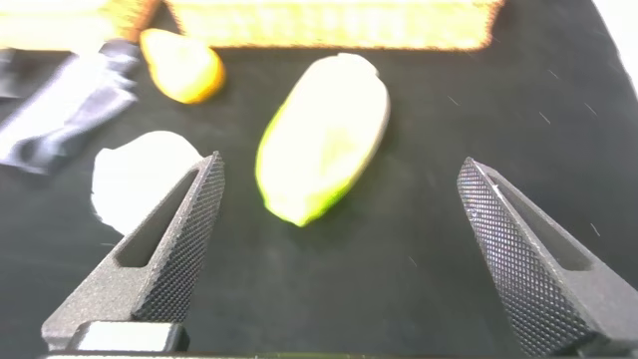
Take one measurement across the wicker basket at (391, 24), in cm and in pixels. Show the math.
Actual size ≈ 38.3 cm
Opposite edges: (178, 24), (491, 24)
Apparent size = 491 − 178 = 313 px
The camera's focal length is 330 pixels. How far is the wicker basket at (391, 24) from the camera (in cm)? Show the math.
Depth = focal length × actual size / apparent size = 330 × 38.3 / 313 = 40.4 cm
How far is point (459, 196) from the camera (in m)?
0.293
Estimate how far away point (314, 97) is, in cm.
29.3
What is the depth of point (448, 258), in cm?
26.8
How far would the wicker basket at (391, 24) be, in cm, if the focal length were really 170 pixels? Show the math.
Depth = focal length × actual size / apparent size = 170 × 38.3 / 313 = 20.8 cm
